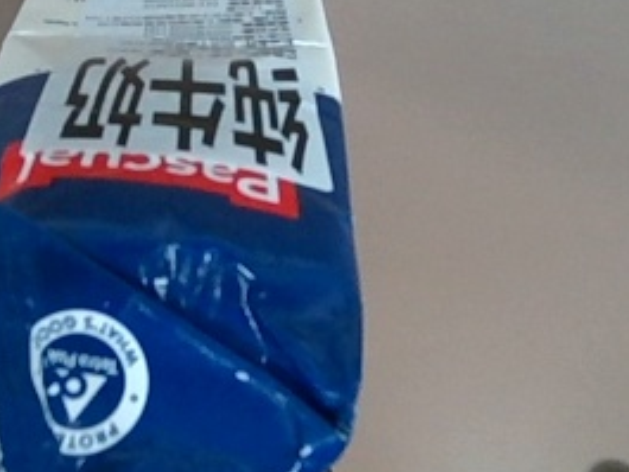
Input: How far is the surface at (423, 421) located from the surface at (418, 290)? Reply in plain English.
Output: The distance from the surface at (423, 421) to the surface at (418, 290) is 0.089 m.
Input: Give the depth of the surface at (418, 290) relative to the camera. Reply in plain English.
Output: The image puts the surface at (418, 290) at a depth of 0.504 m.
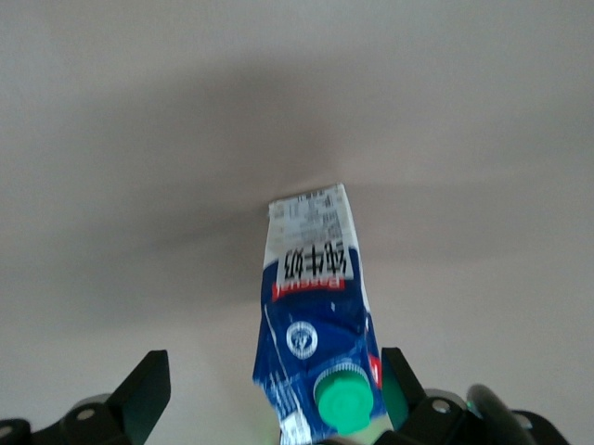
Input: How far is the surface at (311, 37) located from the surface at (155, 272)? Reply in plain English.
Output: The distance from the surface at (311, 37) to the surface at (155, 272) is 0.286 m.
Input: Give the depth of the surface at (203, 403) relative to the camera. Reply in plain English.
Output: The image puts the surface at (203, 403) at a depth of 0.510 m.
